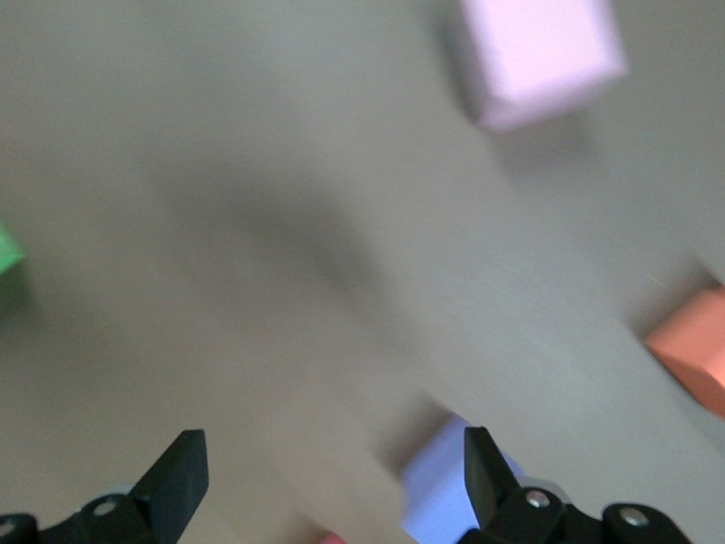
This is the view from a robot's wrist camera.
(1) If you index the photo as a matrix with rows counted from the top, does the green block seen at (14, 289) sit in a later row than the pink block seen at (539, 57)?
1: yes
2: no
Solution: 1: yes
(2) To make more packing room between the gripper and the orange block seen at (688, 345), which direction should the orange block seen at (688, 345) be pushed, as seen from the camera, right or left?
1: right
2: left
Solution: 1: right
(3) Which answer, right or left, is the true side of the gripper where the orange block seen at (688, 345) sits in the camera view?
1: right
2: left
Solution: 1: right
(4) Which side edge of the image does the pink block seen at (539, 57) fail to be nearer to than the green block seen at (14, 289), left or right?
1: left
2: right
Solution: 1: left
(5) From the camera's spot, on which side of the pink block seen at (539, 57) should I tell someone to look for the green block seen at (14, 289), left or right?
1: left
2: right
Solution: 1: left
